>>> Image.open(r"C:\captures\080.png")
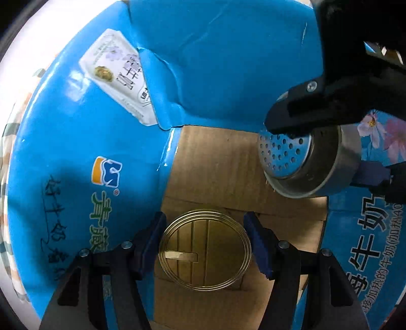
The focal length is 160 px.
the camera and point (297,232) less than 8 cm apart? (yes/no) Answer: no
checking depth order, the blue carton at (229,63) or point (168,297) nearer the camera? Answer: the blue carton at (229,63)
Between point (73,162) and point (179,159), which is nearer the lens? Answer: point (73,162)
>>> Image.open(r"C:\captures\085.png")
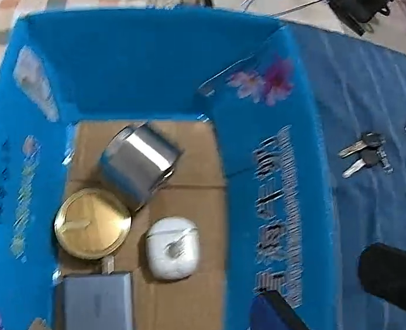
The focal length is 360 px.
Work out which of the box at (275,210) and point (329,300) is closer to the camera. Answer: point (329,300)
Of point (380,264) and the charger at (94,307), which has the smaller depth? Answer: point (380,264)
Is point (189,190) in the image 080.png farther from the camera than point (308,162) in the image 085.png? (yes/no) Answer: no
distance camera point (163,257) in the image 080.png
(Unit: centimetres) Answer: roughly 10.1 cm
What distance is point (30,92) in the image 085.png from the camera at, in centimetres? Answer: roughly 29.0 cm
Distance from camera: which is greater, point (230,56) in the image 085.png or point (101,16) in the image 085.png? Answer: point (230,56) in the image 085.png
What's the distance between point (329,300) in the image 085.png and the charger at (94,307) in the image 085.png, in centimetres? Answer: roughly 18.3 cm
